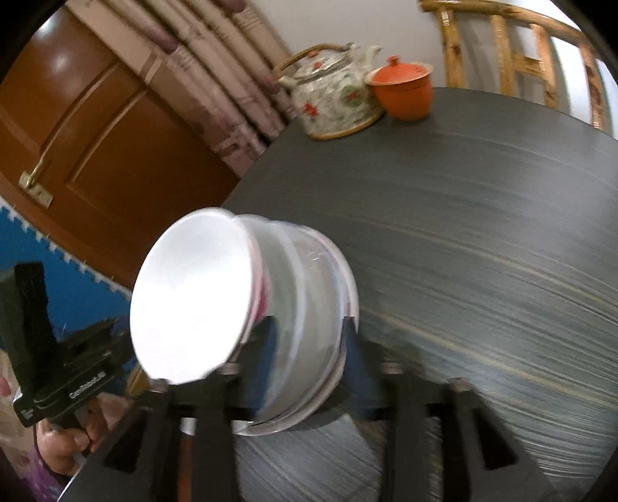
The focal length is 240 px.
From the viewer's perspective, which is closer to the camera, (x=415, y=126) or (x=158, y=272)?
(x=158, y=272)

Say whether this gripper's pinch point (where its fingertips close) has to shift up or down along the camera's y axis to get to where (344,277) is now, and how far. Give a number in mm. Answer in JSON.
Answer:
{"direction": "up", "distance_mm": 26}

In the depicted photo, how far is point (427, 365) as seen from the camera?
135 millimetres

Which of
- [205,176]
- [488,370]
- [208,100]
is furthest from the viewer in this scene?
[205,176]

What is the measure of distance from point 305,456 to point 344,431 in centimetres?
3.9

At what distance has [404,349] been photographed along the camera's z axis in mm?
149

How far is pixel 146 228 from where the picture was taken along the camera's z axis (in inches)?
28.14

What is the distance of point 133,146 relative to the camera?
569 millimetres

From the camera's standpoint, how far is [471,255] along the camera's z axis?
0.153m

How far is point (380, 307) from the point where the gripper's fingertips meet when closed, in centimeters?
6.9

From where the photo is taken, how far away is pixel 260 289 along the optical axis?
0.117 m

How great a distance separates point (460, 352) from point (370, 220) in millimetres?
140

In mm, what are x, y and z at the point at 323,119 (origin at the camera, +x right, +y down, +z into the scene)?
(21, -195, 287)

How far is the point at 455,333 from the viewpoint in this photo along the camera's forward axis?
135mm

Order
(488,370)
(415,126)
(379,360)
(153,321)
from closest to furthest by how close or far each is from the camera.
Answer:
(379,360)
(488,370)
(153,321)
(415,126)

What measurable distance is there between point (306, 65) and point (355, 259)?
277mm

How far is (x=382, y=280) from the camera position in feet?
0.597

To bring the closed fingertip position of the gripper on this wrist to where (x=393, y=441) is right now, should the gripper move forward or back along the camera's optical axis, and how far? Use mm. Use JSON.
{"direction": "back", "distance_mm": 83}

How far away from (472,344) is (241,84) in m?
0.784

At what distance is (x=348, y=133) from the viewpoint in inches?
11.66

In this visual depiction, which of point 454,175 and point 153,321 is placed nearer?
point 153,321

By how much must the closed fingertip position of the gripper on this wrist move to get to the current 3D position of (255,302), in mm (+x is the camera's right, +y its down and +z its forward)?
(-27, -16, -16)

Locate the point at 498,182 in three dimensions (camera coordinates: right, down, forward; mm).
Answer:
(182, -75, 163)

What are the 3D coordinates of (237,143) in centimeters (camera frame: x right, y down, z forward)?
(-22.0, -36.9, 66.3)

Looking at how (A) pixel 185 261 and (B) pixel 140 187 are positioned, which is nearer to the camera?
(A) pixel 185 261

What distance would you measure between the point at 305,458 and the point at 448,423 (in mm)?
135

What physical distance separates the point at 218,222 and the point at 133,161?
76.7 cm
